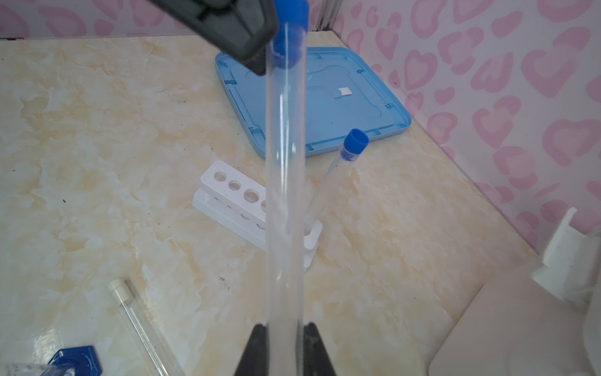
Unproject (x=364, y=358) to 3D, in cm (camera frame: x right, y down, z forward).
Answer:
(6.6, 16.9, 26.0)

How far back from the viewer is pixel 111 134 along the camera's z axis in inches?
12.14

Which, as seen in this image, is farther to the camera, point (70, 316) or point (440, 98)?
point (440, 98)

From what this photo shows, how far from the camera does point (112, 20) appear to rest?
17.93 inches

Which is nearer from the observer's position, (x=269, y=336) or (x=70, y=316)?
(x=269, y=336)

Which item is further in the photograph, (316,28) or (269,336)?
(316,28)

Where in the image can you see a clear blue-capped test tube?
(285, 159)

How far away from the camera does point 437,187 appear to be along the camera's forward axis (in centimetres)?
44.6

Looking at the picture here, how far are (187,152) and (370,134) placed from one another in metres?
0.316

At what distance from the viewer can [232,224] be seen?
28.4 cm

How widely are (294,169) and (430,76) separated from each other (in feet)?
1.833

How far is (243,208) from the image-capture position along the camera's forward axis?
0.255m

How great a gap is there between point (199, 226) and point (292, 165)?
0.762ft

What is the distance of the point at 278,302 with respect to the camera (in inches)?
3.33

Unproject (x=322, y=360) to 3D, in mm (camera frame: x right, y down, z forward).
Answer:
(6, 48, 73)

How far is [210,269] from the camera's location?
0.850ft

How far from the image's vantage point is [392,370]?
0.263 m

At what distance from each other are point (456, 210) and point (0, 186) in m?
0.605
